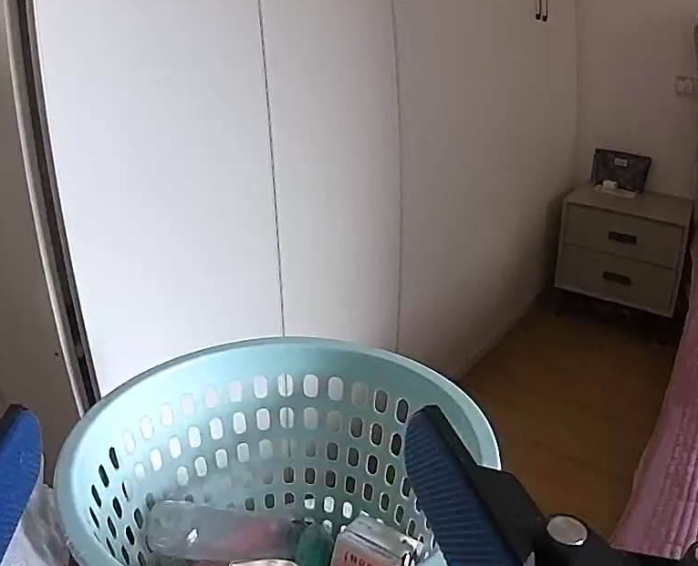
depth separation point (447, 530) to point (576, 190) ... 1.911 m
lens-to-point (421, 446) distance ... 0.111 m
camera-to-point (573, 331) distance ... 1.894 m
nearer to lens (point (331, 272) / point (474, 364)) ... point (331, 272)
